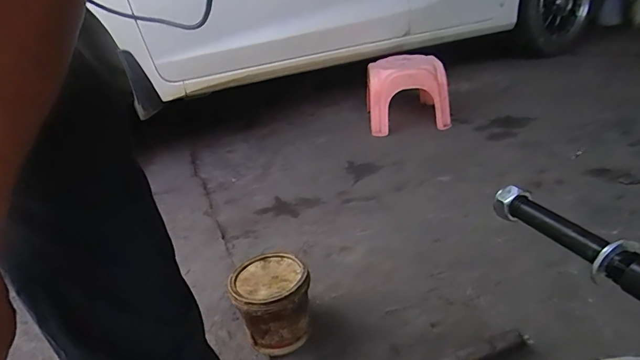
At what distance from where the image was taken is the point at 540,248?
2.503 ft

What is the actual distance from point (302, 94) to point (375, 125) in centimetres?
45.7

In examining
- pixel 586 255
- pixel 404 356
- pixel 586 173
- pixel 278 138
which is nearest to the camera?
pixel 586 255

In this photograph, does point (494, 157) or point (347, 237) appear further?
point (494, 157)

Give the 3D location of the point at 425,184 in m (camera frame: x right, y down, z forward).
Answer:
(0.281, 0.012, 1.088)

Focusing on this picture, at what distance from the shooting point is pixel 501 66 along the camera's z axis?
2.140 metres

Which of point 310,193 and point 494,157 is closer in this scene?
point 310,193

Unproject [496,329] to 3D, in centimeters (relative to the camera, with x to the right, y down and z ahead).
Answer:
(26.5, 22.4, 61.1)

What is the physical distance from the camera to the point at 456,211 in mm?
963

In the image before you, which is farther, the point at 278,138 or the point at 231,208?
the point at 278,138

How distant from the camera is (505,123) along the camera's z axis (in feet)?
4.924

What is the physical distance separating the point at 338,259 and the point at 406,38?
120.7cm

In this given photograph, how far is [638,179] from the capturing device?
1.034 metres

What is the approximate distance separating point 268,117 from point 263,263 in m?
1.180

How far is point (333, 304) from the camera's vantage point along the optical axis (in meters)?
0.720

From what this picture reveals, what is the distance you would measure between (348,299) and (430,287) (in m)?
0.151

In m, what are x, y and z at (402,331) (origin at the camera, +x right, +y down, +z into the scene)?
(0.129, 0.239, 0.641)

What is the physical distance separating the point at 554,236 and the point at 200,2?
4.892 feet

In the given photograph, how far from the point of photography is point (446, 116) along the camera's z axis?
4.670 ft

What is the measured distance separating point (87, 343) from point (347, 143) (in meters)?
1.283

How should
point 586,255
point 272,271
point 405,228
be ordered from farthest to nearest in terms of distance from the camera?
point 405,228 → point 272,271 → point 586,255

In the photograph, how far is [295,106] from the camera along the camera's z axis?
5.800ft

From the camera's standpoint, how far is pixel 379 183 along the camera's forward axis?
44.46 inches
